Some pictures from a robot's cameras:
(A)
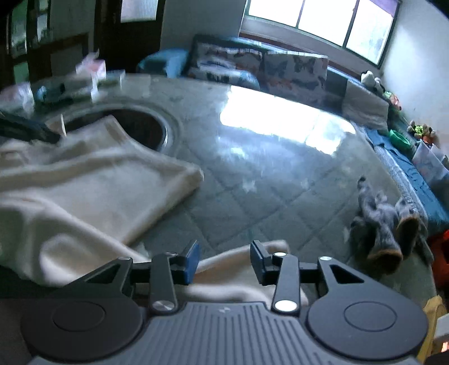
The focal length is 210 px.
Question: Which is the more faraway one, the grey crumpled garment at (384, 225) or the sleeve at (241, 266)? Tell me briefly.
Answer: It's the grey crumpled garment.

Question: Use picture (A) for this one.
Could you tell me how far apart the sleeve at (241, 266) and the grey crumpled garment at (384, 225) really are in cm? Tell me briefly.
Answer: I get 18.4 cm.

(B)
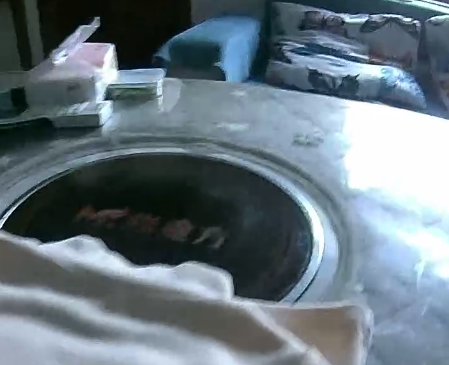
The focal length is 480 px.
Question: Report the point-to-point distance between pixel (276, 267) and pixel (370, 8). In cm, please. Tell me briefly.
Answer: Best guess: 186.0 cm.

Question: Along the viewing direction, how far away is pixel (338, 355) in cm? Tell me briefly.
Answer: Roughly 20.5 cm.

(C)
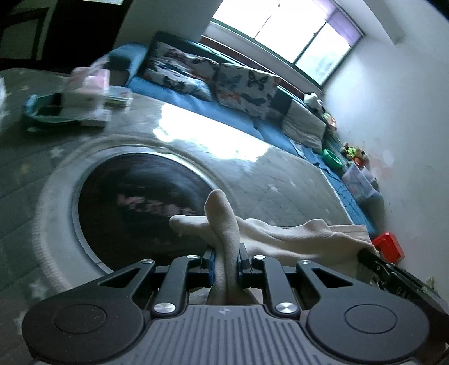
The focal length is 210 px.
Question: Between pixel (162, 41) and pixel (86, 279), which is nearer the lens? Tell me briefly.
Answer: Pixel (86, 279) is in front.

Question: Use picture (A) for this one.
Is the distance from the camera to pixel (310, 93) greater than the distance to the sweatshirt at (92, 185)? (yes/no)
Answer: yes

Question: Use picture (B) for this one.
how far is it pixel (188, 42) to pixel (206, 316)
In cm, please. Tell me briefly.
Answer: ~133.7 cm

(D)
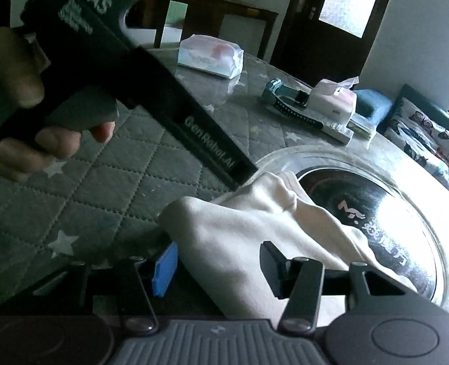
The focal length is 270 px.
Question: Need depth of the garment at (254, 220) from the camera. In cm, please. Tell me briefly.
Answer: 20.6 cm from the camera.

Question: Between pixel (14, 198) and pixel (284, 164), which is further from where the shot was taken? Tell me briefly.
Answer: I think pixel (284, 164).

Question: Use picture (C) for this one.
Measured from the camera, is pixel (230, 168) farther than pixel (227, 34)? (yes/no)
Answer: no

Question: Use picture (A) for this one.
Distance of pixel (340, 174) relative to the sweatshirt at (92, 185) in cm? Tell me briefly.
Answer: approx 38.1 cm

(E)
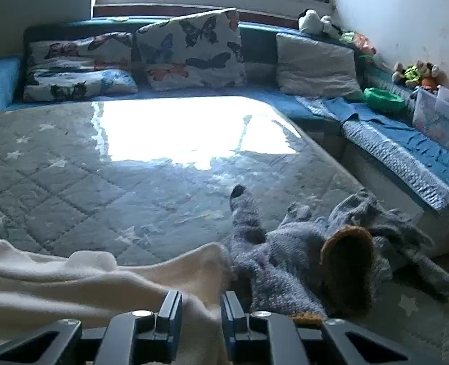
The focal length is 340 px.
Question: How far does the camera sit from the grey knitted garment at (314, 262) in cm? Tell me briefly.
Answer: Roughly 21.2 cm.

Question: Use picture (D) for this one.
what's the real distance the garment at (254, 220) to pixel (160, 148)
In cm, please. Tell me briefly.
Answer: Best guess: 14.2 cm.

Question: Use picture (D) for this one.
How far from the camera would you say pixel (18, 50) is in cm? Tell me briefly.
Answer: That's 8.6 cm.

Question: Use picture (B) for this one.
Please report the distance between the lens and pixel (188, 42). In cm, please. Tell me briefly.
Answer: Close to 145.6 cm.

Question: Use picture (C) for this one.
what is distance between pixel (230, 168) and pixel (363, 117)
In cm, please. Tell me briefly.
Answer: Around 264.9 cm, point to point.

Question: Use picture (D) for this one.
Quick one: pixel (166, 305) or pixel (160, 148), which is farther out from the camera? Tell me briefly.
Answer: Pixel (160, 148) is farther.

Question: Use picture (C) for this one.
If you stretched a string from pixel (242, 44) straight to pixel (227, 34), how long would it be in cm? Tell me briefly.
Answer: Roughly 23.0 cm in a straight line.

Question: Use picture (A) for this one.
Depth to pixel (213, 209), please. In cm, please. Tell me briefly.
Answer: That's 22.6 cm.

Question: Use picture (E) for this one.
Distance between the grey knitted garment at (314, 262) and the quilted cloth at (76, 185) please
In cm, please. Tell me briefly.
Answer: Roughly 24.1 cm.

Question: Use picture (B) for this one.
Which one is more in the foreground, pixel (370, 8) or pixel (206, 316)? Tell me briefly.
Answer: Pixel (206, 316) is the nearer one.

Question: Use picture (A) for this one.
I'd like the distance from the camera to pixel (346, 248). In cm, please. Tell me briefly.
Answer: Approximately 21.8 cm.

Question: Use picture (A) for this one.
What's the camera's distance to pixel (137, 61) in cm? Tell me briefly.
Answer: Somewhere near 188.4 cm.

